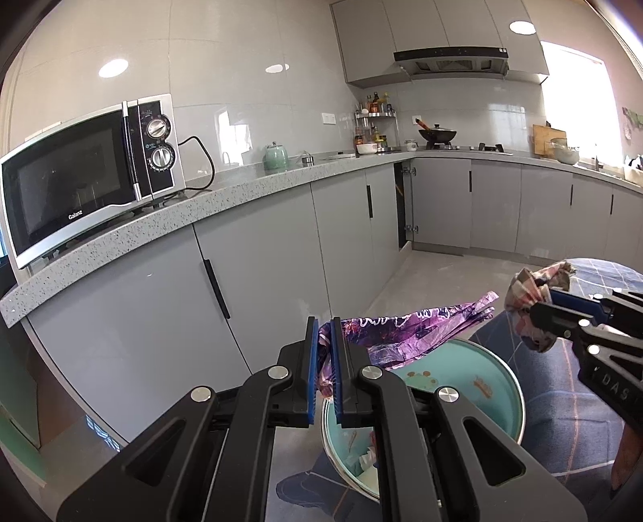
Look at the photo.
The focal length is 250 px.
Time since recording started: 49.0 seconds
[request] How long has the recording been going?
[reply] 49.0 seconds
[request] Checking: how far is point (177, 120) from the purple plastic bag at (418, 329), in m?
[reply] 1.160 m
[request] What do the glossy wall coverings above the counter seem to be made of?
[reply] Ceramic tile
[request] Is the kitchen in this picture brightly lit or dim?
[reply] It is brightly lit, with ceiling lights reflecting off the glossy wall tiles.
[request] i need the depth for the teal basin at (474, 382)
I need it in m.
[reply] 0.251 m
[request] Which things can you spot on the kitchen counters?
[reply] There is a microwave, a green kettle, a black pan on a stove, a spice rack, a cutting board and some bowls.
